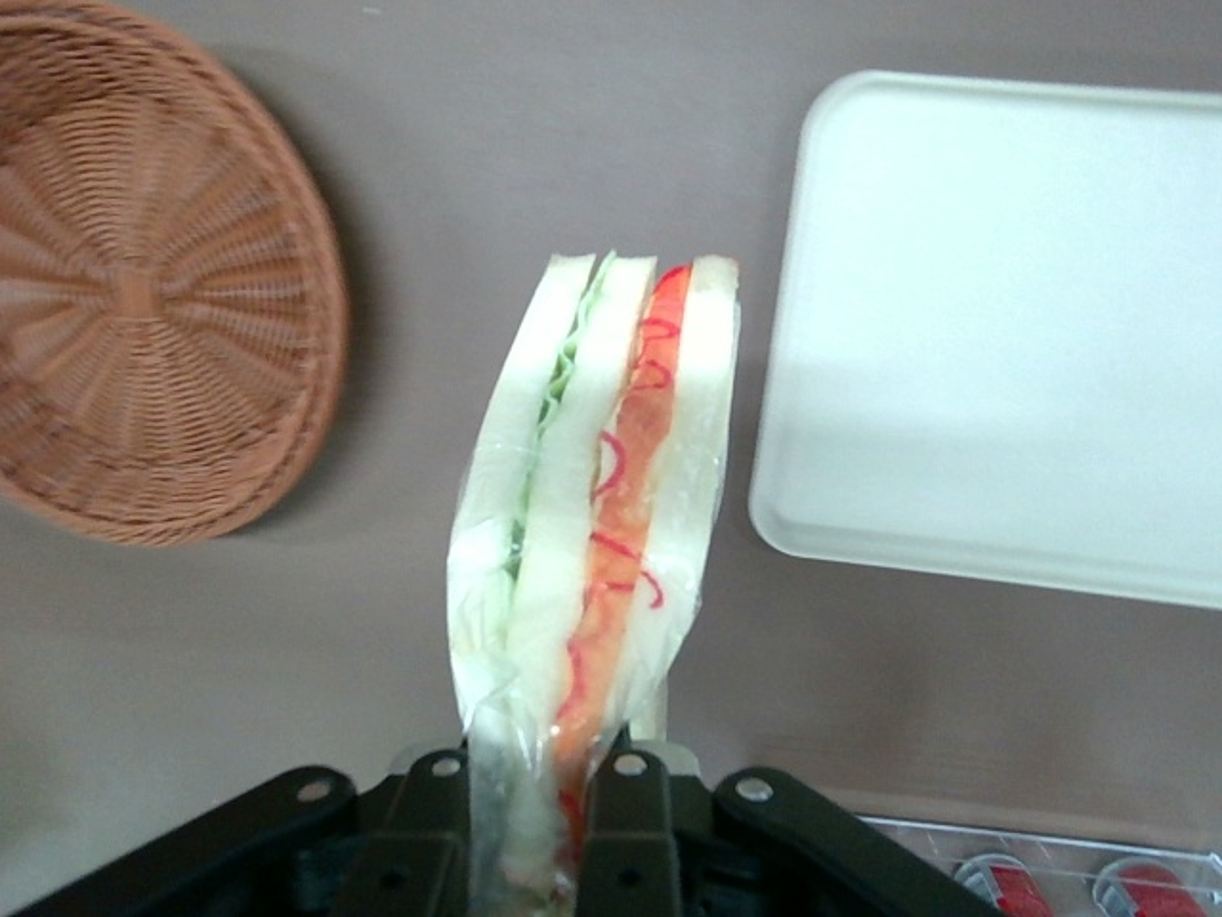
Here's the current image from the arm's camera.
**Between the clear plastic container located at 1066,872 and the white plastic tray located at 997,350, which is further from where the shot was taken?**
clear plastic container

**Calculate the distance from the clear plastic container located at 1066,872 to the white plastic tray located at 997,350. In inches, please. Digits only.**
14.0

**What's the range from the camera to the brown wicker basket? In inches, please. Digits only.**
17.2

